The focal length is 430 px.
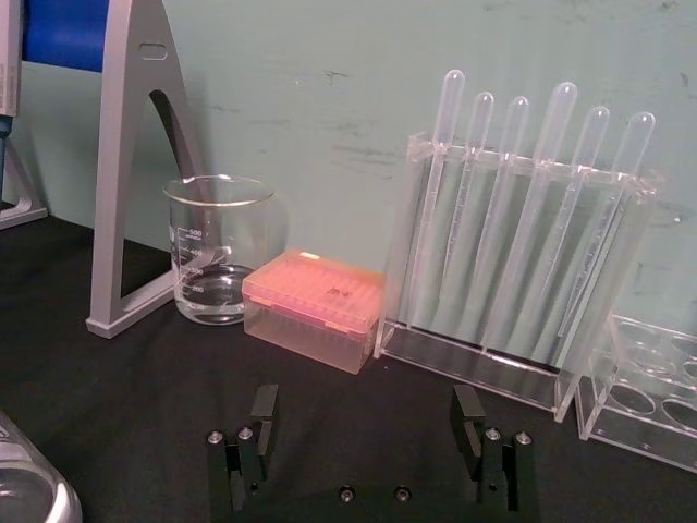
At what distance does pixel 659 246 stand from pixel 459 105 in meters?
0.185

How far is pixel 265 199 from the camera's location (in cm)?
35.9

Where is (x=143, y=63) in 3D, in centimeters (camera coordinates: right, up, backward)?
(-15.3, 15.0, -32.2)

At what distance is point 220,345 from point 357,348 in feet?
0.389

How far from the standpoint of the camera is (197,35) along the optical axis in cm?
40.0

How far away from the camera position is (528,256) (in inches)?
13.94

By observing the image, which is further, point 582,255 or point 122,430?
point 582,255

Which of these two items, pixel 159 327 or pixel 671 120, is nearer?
pixel 671 120

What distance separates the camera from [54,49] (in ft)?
1.097

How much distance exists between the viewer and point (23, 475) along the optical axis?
0.200 meters

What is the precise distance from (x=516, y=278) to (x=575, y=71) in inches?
6.43

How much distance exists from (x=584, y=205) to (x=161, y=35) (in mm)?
351

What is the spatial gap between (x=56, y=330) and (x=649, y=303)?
48.6 centimetres

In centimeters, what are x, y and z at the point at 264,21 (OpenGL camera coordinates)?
(-7.1, 21.0, -37.1)

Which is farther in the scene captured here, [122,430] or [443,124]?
[443,124]

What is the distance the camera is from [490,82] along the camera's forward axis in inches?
12.65

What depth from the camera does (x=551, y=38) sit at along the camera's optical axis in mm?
297

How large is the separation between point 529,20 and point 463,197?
13.4cm

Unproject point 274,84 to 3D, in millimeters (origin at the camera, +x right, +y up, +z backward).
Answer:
(-64, 161, -388)

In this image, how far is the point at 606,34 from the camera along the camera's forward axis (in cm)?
28.4

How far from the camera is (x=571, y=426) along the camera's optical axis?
0.318 meters
